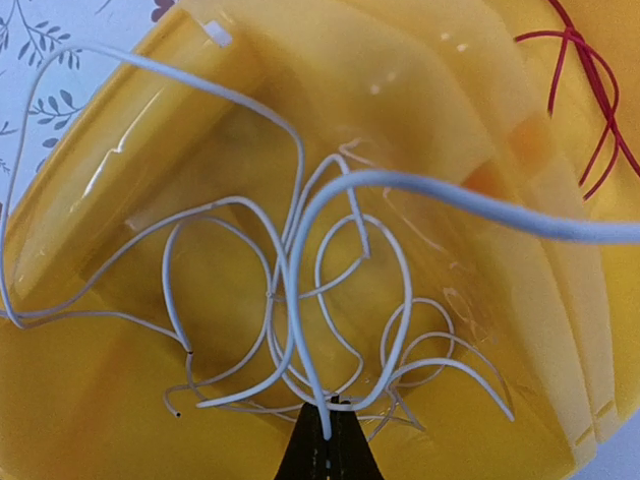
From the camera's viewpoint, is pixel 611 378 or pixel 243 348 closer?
pixel 611 378

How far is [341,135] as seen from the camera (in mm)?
102

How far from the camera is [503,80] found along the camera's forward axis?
3.2 cm

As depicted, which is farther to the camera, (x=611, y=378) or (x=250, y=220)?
(x=250, y=220)

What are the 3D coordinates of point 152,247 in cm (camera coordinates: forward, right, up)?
(10.9, -5.7, -0.3)

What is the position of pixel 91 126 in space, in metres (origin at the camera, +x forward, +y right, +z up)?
(0.061, -0.049, 0.024)

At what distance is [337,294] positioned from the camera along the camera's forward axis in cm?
12.5

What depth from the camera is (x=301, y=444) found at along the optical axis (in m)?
0.070

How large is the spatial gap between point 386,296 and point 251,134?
75mm

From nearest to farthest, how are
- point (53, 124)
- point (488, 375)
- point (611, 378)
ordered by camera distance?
1. point (611, 378)
2. point (53, 124)
3. point (488, 375)

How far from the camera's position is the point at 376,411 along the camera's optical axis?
141mm

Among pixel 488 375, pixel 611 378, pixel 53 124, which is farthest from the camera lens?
pixel 488 375

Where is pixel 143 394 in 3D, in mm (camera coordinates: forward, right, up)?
(98, -59, -52)

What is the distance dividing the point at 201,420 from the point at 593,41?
215 mm

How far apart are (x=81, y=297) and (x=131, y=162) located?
7.0 centimetres

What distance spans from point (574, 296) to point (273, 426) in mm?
132

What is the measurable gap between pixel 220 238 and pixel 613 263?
0.158m

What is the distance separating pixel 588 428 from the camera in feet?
0.215

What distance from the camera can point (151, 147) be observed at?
0.220 feet

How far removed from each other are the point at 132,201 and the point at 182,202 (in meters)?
0.016

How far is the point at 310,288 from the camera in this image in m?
0.122

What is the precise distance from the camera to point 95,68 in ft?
0.286

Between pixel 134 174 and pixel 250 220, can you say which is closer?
pixel 134 174
